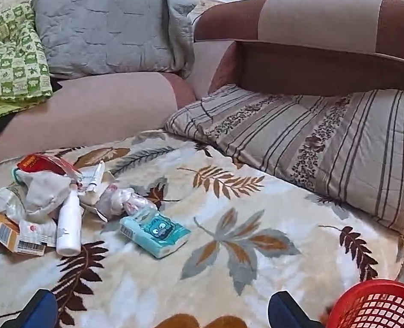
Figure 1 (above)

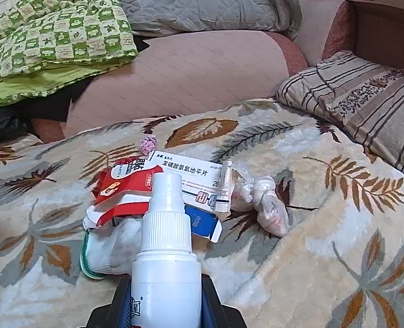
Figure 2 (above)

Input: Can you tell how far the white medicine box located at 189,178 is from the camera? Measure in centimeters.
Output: 27.9
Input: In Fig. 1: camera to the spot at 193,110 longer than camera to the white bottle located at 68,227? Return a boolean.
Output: true
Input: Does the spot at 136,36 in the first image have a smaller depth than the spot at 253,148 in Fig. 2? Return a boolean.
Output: false
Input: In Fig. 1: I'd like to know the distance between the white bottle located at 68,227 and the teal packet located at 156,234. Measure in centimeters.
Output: 10.7
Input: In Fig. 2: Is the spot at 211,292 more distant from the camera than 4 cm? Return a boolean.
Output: true
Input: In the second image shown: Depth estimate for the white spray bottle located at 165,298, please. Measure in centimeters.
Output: 8.7
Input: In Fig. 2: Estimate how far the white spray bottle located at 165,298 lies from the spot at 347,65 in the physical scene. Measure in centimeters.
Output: 75.5
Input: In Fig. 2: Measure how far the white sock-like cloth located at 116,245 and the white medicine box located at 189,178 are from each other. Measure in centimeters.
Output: 11.1
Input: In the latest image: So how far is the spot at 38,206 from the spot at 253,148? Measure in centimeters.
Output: 33.8
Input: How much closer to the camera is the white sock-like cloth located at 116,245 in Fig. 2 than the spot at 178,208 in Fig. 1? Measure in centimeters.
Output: 19.9
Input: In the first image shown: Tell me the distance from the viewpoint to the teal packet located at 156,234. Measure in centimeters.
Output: 30.2
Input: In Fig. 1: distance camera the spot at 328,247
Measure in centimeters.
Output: 32.3
